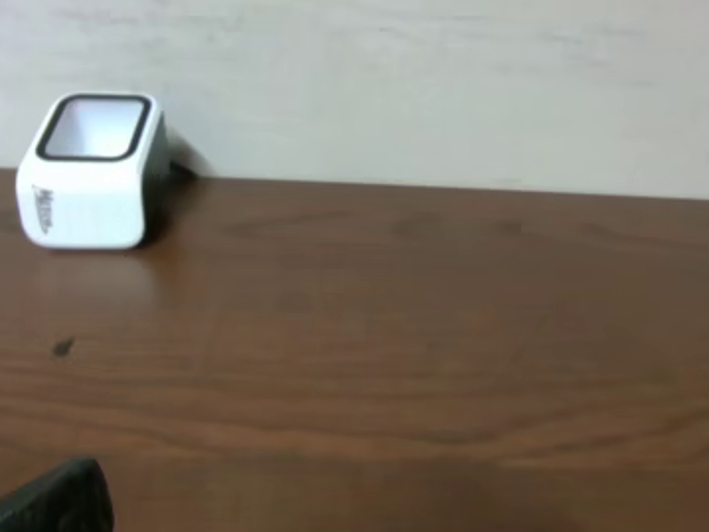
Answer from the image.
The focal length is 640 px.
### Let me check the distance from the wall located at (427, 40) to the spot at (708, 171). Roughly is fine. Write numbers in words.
two hundred eighty-eight millimetres

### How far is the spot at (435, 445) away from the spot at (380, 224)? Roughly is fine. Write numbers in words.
two hundred forty-eight millimetres

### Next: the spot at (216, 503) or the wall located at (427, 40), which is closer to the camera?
the spot at (216, 503)

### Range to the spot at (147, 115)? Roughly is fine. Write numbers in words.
five hundred fourteen millimetres

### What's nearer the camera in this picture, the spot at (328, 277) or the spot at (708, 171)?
the spot at (328, 277)

